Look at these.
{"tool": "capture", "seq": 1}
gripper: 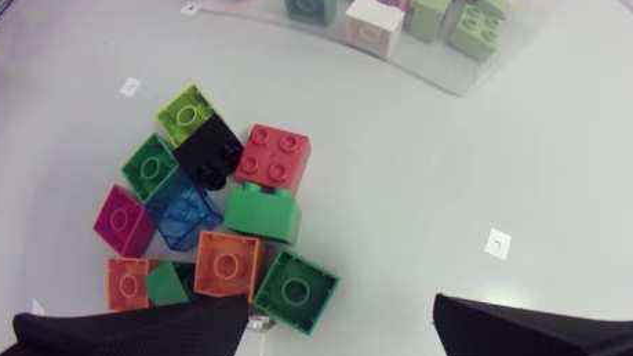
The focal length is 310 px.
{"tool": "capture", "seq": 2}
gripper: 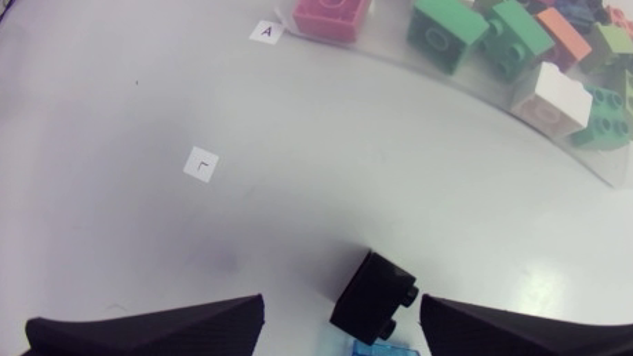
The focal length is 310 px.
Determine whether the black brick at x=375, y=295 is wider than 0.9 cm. yes
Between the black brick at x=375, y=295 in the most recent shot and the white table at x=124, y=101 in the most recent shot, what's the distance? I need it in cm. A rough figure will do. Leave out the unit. 19
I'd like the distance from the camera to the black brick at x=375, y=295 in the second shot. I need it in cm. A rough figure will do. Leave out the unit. 11
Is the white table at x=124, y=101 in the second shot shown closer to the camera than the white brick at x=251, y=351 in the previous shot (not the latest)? no
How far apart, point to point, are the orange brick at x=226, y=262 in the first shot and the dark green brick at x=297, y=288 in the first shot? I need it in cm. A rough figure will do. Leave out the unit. 4
